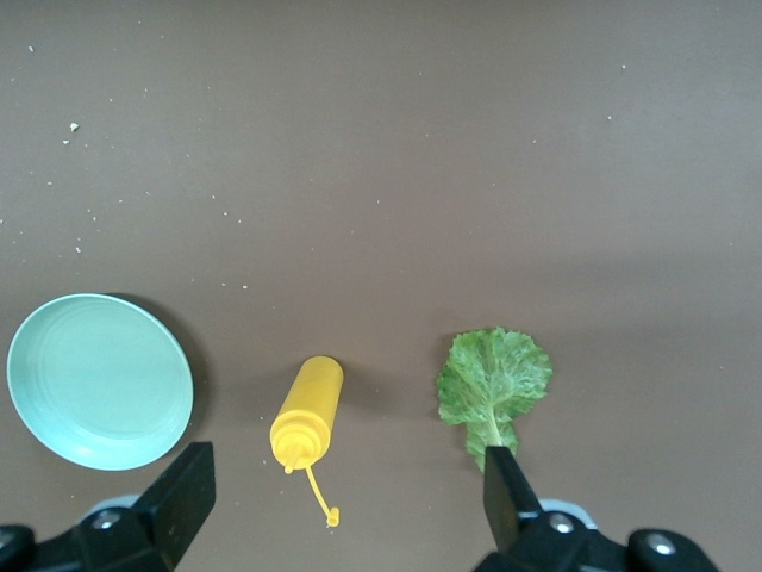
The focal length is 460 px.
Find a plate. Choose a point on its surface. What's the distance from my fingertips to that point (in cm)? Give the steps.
Where the fingertips would meet: pixel (353, 455), depth ~ 16.4 cm
Plate: pixel (101, 381), depth ~ 50.3 cm
Ahead = object depth - fingertip depth = 50.3 - 16.4 = 33.9 cm
Right of the fingertips ~ -30.0 cm
Down from the fingertips ~ 4.4 cm
Distance = sqrt(ahead**2 + right**2 + down**2) = sqrt(33.9**2 + (-30.0)**2 + 4.4**2) = 45.5 cm
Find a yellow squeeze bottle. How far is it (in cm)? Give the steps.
Position in the image: (300, 431)
Edge pixels: (270, 440), (328, 441)
Size in the image = sqrt((328 - 270)**2 + (441 - 440)**2) = 58 px
Real size ~ 4.5 cm
Distance from the camera = focal length * real size / size in the image = 460 * 4.5 / 58 = 35.7 cm
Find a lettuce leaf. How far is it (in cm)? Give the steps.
Position in the image: (495, 374)
Edge pixels: (442, 369), (525, 413)
Size in the image = sqrt((525 - 442)**2 + (413 - 369)**2) = 94 px
Real size ~ 10.2 cm
Distance from the camera = focal length * real size / size in the image = 460 * 10.2 / 94 = 49.9 cm
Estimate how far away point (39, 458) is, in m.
0.531
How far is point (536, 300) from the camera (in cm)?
47.3
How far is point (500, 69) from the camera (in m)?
0.430
